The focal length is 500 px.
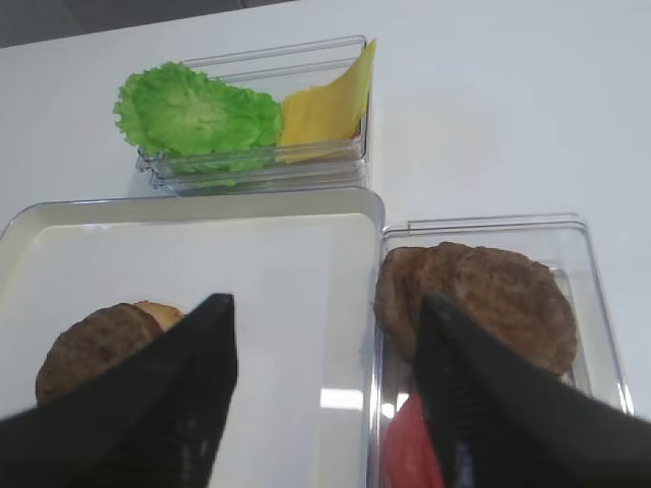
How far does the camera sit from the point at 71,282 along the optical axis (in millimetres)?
448

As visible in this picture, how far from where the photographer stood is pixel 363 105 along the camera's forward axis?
0.403m

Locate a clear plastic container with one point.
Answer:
[306, 168]

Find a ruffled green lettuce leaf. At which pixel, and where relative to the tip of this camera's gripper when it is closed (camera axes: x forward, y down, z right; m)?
(198, 114), offset (0.343, -0.132, -0.120)

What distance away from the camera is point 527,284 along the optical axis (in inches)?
12.73

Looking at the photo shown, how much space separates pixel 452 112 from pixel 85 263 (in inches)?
14.41

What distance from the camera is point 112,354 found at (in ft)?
1.146

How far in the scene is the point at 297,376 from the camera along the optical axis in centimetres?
35.2

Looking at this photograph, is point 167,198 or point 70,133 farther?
point 70,133

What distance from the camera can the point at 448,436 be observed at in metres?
0.097

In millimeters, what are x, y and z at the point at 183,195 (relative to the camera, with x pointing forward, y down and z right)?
(449, -30, -131)

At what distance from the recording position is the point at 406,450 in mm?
281

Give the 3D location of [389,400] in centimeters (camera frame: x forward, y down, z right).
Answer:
(31.1, 10.7, 3.8)

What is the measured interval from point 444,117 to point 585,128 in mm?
119

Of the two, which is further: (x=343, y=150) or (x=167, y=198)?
(x=167, y=198)

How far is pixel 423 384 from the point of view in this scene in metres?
0.114

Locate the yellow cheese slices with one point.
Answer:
[331, 107]

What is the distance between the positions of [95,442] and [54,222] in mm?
502

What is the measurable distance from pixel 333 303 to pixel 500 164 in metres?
0.185

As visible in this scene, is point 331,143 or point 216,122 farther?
point 216,122
